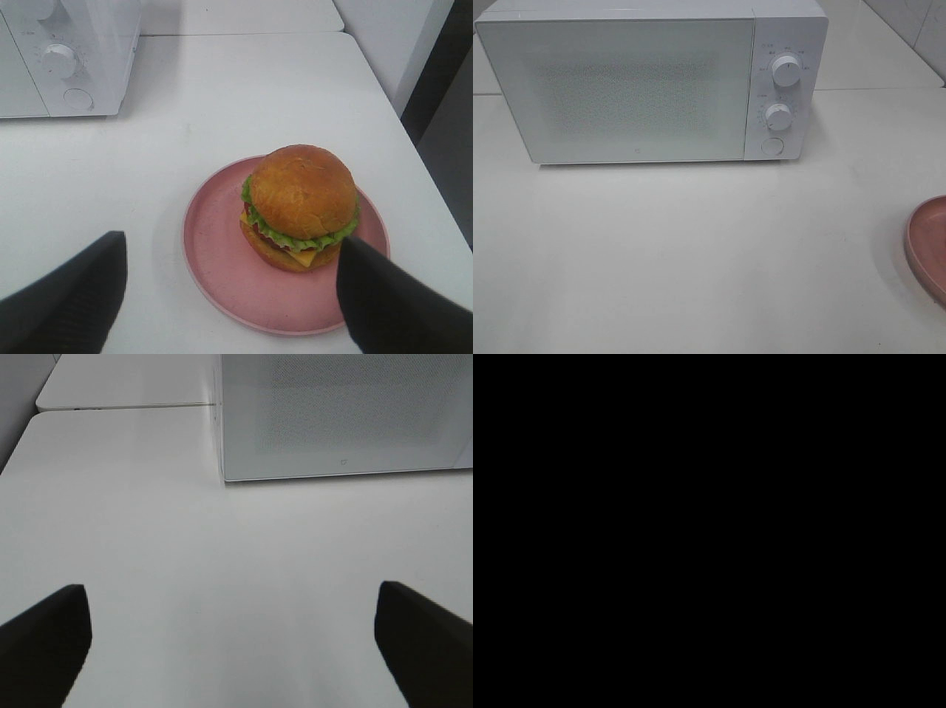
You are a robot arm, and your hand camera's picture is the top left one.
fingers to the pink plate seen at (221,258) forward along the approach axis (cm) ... 21.2
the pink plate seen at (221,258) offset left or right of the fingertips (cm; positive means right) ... -1.1
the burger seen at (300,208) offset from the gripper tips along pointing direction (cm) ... 17.8
